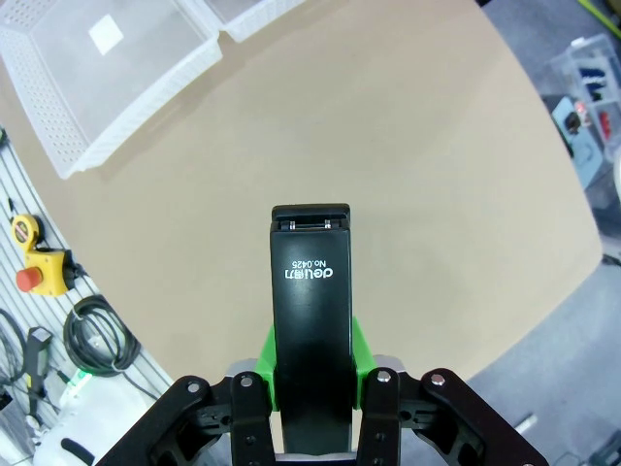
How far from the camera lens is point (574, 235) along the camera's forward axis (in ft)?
1.271

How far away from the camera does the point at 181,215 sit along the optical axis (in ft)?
1.237

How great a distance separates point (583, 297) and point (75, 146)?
1981 millimetres

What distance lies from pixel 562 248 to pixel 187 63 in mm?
494

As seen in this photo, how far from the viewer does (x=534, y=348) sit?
1.425m

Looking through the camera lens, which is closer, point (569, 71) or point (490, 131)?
point (490, 131)

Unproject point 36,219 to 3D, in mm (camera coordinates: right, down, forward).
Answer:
(-507, -37, 512)

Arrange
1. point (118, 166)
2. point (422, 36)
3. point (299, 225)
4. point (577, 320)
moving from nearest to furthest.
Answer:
point (299, 225), point (422, 36), point (118, 166), point (577, 320)

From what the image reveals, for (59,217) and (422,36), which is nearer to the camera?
(422,36)

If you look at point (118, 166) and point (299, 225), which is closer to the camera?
point (299, 225)

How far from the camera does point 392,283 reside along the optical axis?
0.395 meters

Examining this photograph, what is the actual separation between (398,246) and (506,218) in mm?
143

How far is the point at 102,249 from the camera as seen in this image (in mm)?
383

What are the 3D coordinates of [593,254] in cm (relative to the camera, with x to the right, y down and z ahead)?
(40.8, 2.2, 39.3)

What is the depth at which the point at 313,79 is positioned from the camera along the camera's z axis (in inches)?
13.81

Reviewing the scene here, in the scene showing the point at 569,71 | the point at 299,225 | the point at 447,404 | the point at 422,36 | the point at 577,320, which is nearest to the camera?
the point at 447,404

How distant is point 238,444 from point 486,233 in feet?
1.270

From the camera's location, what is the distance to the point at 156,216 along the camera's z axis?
1.237 feet

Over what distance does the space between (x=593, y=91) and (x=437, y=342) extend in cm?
153.0

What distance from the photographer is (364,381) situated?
0.109 meters

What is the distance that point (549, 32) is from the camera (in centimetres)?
114.9

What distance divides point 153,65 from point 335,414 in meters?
0.393

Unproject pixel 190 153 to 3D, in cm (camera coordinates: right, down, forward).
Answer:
(-13.1, -9.4, 36.4)
